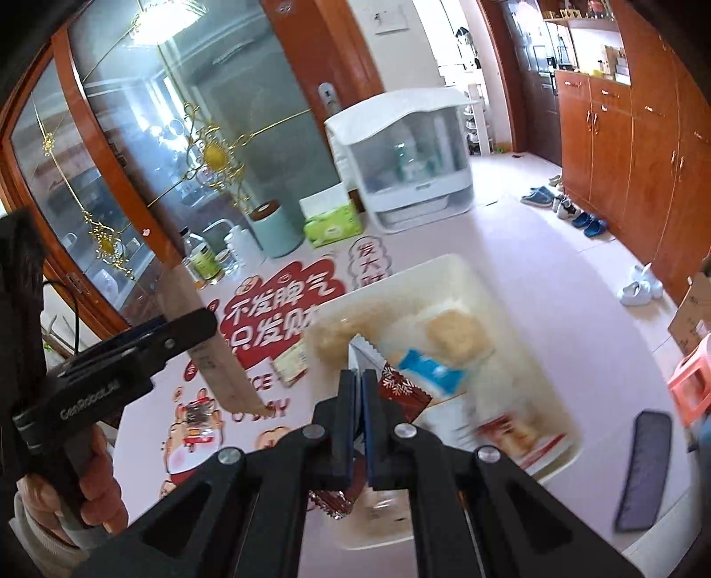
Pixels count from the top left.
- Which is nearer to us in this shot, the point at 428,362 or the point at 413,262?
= point at 428,362
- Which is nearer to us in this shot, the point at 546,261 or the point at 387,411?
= point at 387,411
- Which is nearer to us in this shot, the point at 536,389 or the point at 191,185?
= point at 536,389
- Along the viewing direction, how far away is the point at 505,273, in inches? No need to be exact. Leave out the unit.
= 17
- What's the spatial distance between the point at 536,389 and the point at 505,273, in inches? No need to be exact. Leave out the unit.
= 10
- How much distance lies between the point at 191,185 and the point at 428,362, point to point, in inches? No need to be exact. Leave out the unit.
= 31
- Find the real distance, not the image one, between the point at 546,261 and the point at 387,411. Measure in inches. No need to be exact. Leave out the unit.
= 19
